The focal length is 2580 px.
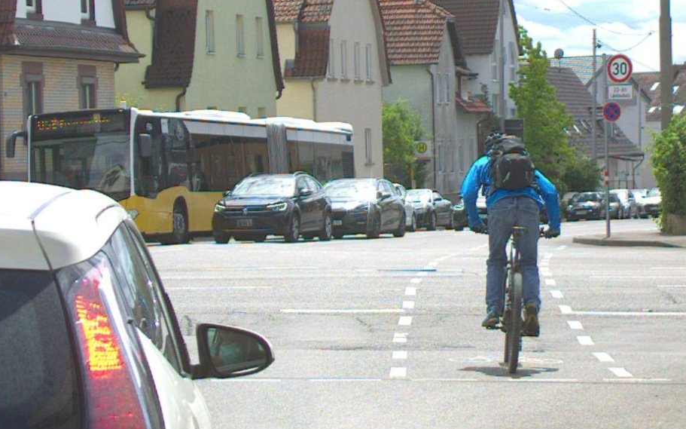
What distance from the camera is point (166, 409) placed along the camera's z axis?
5.14 metres

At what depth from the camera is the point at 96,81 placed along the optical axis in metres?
66.3

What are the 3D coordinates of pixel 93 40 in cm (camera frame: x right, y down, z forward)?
(-629, -436, 6504)

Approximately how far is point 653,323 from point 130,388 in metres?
20.8

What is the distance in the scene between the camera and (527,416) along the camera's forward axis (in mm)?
16008

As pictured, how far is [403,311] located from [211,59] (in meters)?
49.4

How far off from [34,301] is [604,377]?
14104 mm

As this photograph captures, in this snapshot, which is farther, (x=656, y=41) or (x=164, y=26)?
(x=164, y=26)

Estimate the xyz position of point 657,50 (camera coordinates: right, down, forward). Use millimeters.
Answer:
(6352, -3298, 52188)

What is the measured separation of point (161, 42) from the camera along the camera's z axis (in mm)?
75119

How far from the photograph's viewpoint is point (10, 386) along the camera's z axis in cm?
497

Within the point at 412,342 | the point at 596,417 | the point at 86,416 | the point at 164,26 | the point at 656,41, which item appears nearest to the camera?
the point at 86,416

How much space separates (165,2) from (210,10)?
4.45 ft

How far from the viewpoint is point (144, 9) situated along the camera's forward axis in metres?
69.1

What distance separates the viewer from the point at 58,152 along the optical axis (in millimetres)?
54417

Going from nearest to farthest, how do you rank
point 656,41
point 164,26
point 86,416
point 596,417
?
point 86,416 → point 596,417 → point 656,41 → point 164,26

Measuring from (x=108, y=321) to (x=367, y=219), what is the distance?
2101 inches

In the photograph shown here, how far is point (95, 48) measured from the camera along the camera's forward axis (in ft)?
212

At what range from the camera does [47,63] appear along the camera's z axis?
63.2 metres

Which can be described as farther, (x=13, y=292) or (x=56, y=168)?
(x=56, y=168)

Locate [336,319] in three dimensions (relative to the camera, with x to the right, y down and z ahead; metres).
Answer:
(-0.06, 1.01, 25.16)

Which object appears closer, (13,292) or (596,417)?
(13,292)

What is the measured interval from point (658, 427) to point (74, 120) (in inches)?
1561
